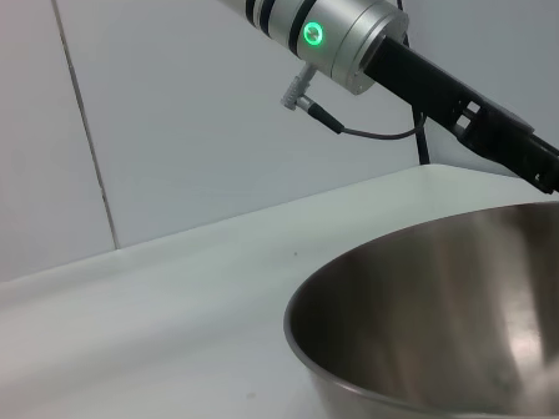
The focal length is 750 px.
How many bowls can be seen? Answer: One bowl
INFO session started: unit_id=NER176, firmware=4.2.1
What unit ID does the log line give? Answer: NER176
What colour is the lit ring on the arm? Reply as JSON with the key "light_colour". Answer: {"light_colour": "green"}
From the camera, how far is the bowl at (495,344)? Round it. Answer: 16 in
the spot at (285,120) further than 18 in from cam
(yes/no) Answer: yes
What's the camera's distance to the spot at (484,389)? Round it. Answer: 16 in
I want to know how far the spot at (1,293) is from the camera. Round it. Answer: 31 in
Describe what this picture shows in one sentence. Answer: A shiny metal bowl sits on a white surface in front of pale wall panels, with a silver and black mechanical arm reaching in from above.
